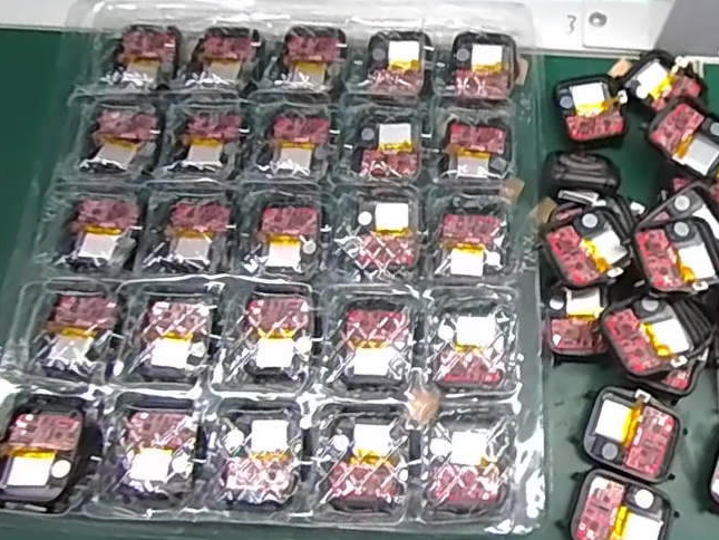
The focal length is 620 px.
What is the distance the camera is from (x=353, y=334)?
30.7 centimetres

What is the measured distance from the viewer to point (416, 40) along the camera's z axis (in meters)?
0.36

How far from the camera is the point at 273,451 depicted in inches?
11.70

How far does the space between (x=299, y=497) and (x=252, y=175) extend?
0.17 metres

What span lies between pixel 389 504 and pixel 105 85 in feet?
0.91

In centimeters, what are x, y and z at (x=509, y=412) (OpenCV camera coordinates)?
(7.1, 6.7, 28.3)

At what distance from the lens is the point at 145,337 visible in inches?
12.62

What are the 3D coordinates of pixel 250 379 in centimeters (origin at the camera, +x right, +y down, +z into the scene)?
(-5.1, 5.4, 31.0)

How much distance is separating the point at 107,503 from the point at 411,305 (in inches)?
6.53

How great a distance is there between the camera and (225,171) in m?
0.34

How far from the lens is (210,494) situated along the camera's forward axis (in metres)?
0.29

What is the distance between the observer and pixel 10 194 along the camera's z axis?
0.36 metres

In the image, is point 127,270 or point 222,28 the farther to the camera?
point 222,28

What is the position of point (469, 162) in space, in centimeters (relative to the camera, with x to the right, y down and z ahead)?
(6.1, -5.9, 33.5)

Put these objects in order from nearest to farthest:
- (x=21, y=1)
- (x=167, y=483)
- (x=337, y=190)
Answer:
1. (x=167, y=483)
2. (x=337, y=190)
3. (x=21, y=1)

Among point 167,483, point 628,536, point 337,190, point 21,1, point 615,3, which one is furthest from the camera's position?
point 21,1

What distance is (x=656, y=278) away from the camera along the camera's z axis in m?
0.28

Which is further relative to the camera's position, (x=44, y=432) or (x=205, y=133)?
(x=205, y=133)

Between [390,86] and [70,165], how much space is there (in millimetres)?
177

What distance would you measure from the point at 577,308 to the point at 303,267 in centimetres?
14.2

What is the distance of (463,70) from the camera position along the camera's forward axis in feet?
1.16

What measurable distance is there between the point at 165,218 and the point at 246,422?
11.7 centimetres
